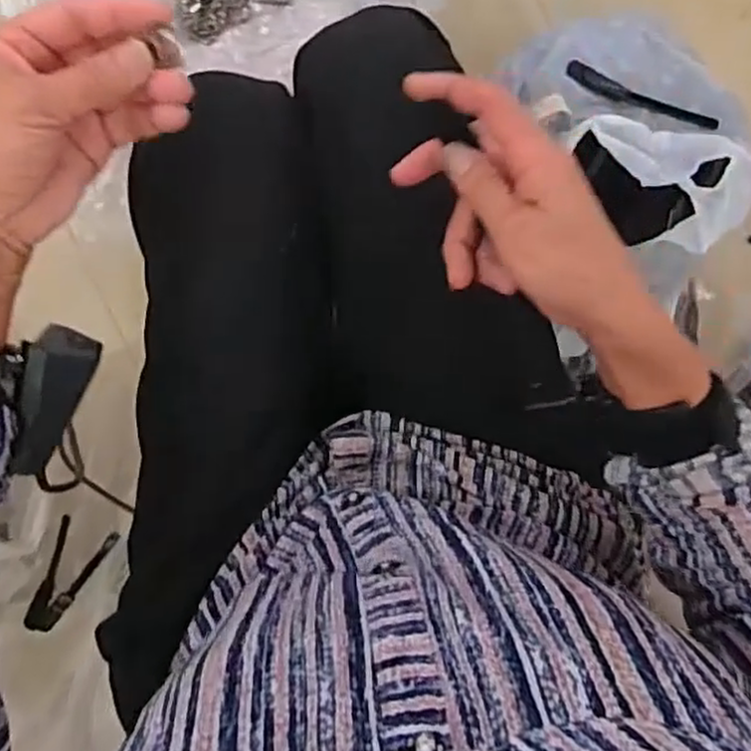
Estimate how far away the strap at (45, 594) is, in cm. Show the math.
Endpoints: (70, 516), (27, 629)
Physical size ≈ 13.5 cm
Size in the image = √((70 − 27)² + (629 − 516)²) = 121 px
Focal length ≈ 710 px
Distance from the camera = focal length × physical size / size in the image = 710 × 13.5 / 121 = 79.2 cm
